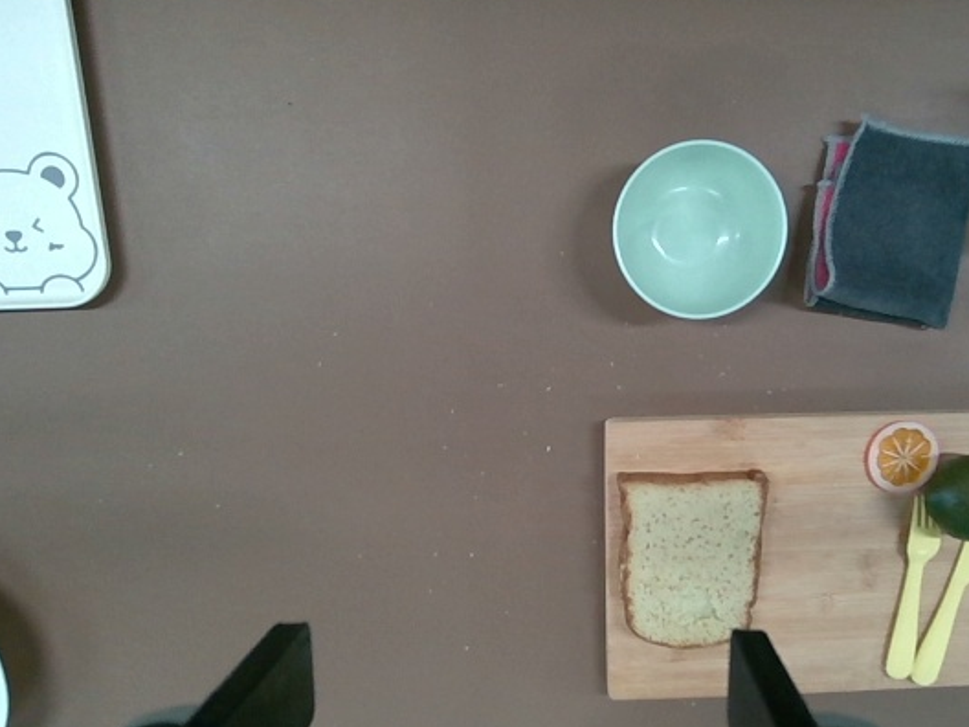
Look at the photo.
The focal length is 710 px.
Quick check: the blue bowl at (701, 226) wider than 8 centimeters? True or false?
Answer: True
